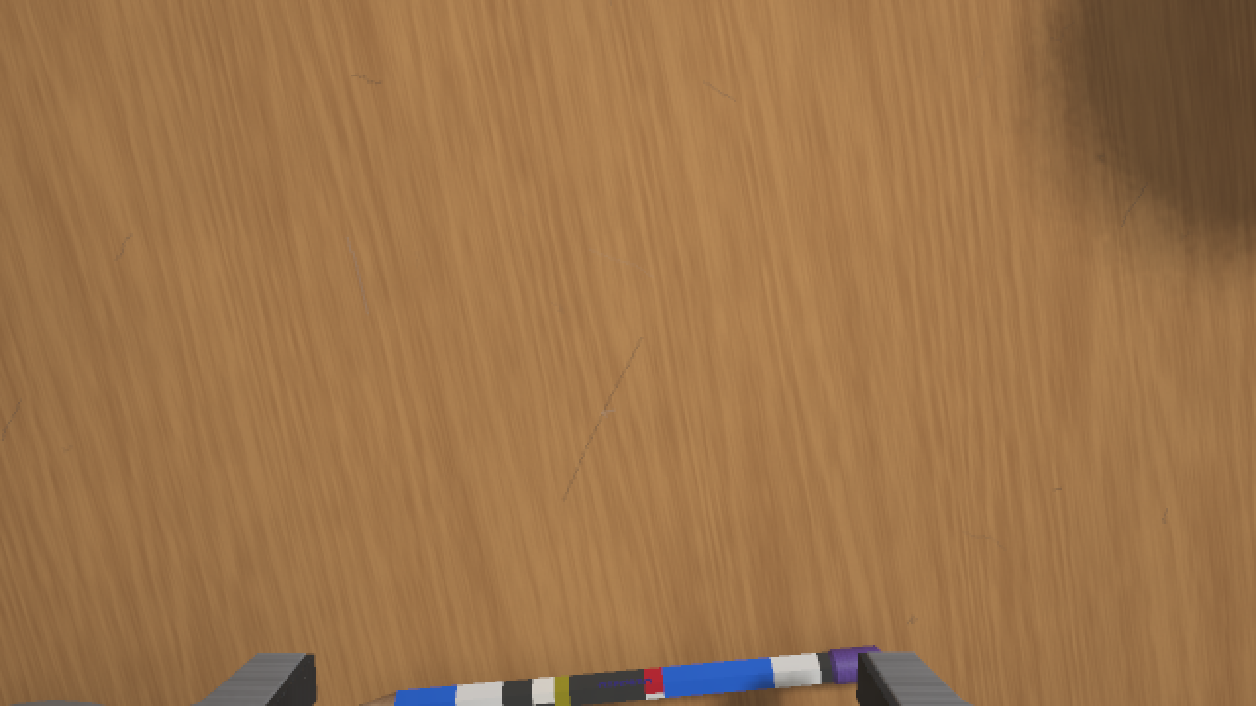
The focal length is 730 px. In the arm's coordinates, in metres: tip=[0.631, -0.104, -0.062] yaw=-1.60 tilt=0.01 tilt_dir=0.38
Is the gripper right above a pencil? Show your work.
Pencil: at (644, 683)
Where the gripper would land: (594, 603)
Gap right in the image ≈ 0.011 m
Gap up in the image ≈ -0.016 m
Image right, in the arm's axes = (cos(yaw), sin(yaw)) = (cos(-1.60), sin(-1.60)) = (-0.029, -1.000)
Image up, in the arm's axes = (-sin(yaw), cos(yaw)) = (1.000, -0.029)
Move = gap right × image right + gap up × image up = 0.011 × (-0.029, -1.000) + (-0.016) × (1.000, -0.029) = (-0.016, -0.011) m
New position = tip + move = (0.631, -0.104) + (-0.016, -0.011) = (0.615, -0.115) m
Distance to move = √((-0.016)² + (-0.011)²) = 0.019 m
Lined up (within 0.02 m)? 0.019 < 0.02, so yes
